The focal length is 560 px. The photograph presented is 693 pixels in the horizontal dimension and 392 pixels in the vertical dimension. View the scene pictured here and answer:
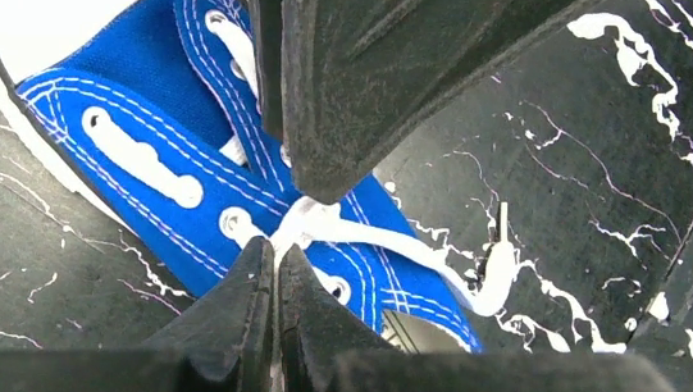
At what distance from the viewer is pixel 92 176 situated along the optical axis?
161mm

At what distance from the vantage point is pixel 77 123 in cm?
15.3

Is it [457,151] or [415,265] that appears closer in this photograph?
[415,265]

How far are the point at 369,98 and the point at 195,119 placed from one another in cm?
7.1

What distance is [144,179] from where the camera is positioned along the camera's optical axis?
6.07 inches

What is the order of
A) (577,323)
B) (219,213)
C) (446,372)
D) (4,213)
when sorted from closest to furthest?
(446,372), (219,213), (4,213), (577,323)

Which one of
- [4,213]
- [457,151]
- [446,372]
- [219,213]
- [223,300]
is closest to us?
[446,372]

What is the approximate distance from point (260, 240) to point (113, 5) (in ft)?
0.269

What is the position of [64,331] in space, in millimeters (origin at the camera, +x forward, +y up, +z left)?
(188, -48, 100)

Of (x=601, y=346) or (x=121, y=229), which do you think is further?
(x=601, y=346)

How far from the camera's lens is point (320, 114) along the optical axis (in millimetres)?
109

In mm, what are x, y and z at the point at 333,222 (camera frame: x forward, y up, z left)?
(166, -8, 4)

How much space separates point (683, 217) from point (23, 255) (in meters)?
0.302

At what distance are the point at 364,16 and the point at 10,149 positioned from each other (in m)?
0.147

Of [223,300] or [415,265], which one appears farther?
[415,265]

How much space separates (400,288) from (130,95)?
10.3 cm

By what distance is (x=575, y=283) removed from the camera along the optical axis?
10.63 inches

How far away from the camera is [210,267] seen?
16.1 centimetres

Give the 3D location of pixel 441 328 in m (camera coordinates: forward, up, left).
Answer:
(0.182, -0.042, -0.030)

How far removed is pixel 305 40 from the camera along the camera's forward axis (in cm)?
9.7

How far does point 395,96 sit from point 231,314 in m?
0.053

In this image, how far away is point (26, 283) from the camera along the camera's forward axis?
0.183 m

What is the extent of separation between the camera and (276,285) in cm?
14.0
